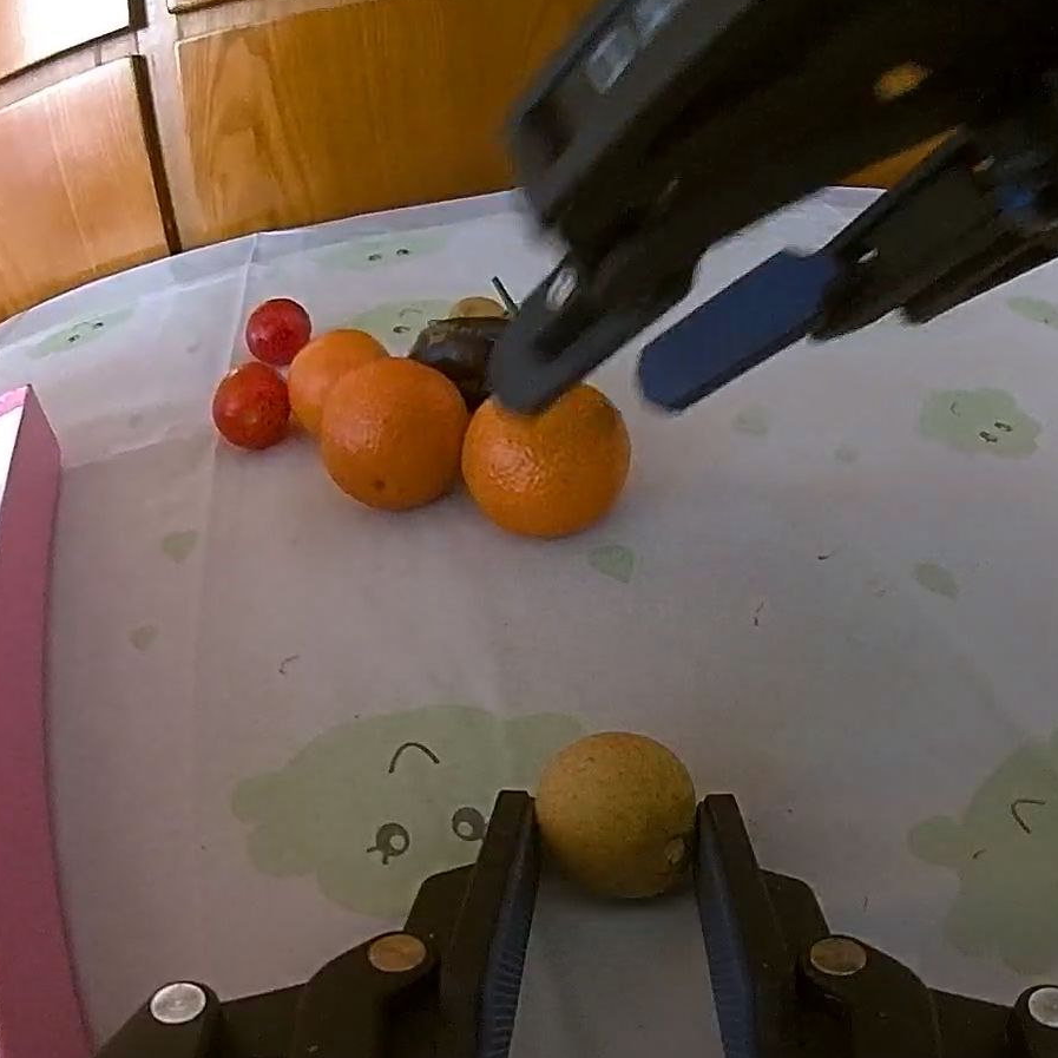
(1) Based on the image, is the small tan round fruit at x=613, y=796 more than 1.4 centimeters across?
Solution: Yes.
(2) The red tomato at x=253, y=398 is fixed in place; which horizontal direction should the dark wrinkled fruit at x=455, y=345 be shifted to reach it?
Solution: Left.
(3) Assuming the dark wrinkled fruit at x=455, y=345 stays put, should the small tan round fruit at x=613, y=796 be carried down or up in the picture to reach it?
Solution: Up.
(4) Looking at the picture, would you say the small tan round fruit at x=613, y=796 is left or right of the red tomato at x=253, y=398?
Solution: Right.
